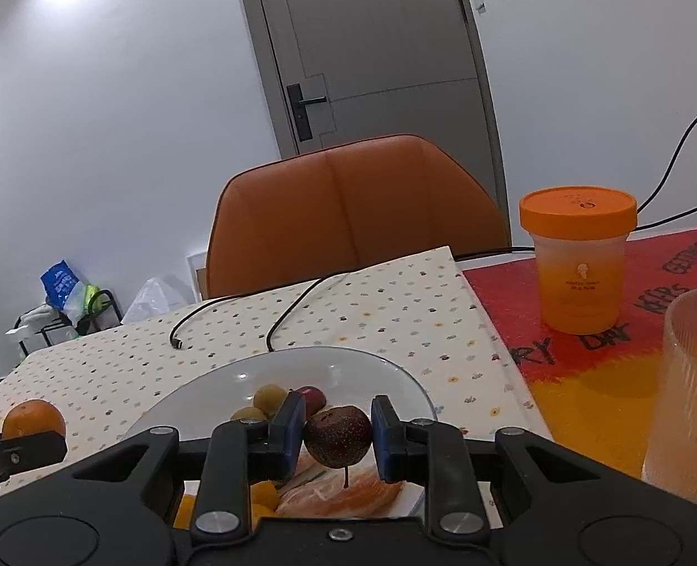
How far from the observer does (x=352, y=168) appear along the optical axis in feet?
2.241

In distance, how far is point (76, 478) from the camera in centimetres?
6.1

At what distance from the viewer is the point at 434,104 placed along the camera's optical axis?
1.540 metres

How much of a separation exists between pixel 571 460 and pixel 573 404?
20.5 centimetres

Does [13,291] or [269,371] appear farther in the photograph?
[13,291]

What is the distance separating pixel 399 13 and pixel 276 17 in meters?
0.486

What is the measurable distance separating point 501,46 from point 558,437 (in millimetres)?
1468

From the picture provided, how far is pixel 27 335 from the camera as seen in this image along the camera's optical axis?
5.379 ft

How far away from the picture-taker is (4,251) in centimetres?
173.1

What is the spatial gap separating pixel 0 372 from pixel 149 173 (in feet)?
6.114

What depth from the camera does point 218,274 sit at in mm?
586

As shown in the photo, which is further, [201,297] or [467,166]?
[201,297]

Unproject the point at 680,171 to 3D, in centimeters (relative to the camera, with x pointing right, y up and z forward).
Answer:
(63.3, 22.2, 58.6)

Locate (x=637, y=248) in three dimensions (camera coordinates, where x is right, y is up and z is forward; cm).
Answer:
(35.6, 4.7, 42.4)

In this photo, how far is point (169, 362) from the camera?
417mm

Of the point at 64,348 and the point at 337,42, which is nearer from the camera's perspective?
the point at 64,348

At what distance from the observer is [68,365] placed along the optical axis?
474mm

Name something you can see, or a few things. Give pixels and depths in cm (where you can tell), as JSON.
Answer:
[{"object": "dark red-brown fruit", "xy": [339, 434], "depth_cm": 11.5}, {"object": "orange-lidded jar", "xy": [580, 264], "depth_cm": 28.3}, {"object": "black cable", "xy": [279, 320]}, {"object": "orange", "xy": [34, 419], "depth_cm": 17.7}, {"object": "small yellow fruit", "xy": [262, 491]}, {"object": "plate", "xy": [385, 376], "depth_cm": 26.2}]
